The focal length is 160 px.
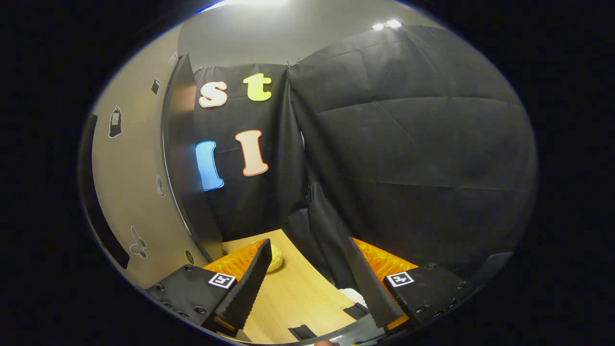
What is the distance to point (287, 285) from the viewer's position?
1.271 ft

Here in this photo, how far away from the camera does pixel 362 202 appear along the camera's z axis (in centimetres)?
67.0

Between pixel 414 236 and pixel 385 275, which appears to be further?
pixel 414 236

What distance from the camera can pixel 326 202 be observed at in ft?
2.991

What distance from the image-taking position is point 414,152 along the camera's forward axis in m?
0.451

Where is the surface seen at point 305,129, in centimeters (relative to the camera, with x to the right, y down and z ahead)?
(-1.1, -32.4, 89.0)

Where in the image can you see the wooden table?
(298,298)

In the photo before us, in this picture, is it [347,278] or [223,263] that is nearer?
[223,263]

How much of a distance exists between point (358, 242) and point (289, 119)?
3.245 ft

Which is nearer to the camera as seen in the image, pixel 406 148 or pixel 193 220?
pixel 193 220

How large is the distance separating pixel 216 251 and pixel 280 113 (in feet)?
3.201

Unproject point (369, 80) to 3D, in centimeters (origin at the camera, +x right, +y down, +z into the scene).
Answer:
(27.4, -48.0, 50.8)

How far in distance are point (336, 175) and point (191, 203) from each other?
0.659 m

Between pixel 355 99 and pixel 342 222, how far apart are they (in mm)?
739

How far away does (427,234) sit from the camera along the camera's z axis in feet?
1.402

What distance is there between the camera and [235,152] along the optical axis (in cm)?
81.8

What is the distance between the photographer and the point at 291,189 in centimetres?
97.5

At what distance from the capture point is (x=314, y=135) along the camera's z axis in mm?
846
